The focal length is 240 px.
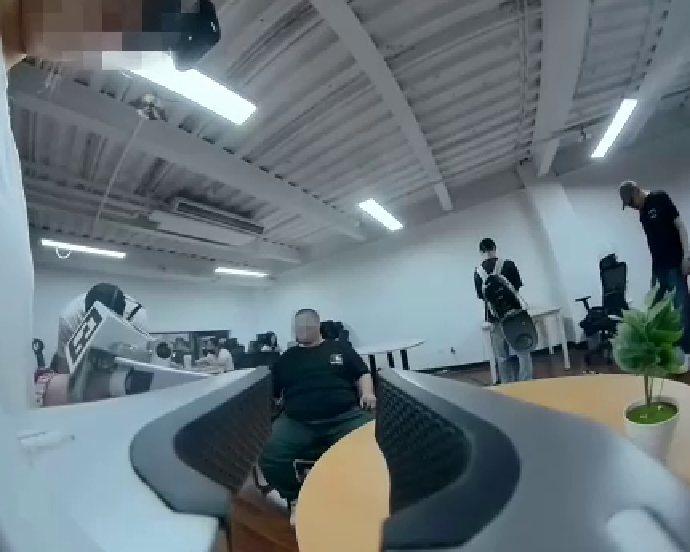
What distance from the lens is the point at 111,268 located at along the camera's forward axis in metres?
3.36

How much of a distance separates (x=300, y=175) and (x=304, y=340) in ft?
7.57

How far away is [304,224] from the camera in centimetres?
469.3

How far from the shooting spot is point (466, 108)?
7.648 feet

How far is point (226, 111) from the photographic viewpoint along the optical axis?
4.182 feet

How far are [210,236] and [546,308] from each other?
5638 mm

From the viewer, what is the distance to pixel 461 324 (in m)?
4.13

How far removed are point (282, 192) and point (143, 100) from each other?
2070 mm

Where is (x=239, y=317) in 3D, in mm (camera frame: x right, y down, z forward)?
(-2404, 986, 5243)

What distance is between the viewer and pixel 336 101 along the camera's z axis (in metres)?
2.02

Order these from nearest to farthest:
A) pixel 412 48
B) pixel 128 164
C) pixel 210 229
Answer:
pixel 412 48 → pixel 128 164 → pixel 210 229

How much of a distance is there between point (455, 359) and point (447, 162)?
10.952 feet

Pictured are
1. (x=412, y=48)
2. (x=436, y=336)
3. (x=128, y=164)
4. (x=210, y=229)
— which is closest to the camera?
(x=412, y=48)

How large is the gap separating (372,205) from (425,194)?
5.668ft

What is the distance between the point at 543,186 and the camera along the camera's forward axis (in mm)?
3547

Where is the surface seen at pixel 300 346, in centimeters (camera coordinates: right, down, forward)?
(-33.6, 54.1, 180.7)

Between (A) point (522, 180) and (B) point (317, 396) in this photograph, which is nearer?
(B) point (317, 396)

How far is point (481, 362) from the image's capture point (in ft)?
12.82

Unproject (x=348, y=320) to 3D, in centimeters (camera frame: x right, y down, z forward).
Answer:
(7.1, 94.4, 508.7)

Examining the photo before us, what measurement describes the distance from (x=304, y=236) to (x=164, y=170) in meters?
3.24

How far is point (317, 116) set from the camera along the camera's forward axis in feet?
7.07

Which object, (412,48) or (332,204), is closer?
(412,48)

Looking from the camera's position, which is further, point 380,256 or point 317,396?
point 380,256
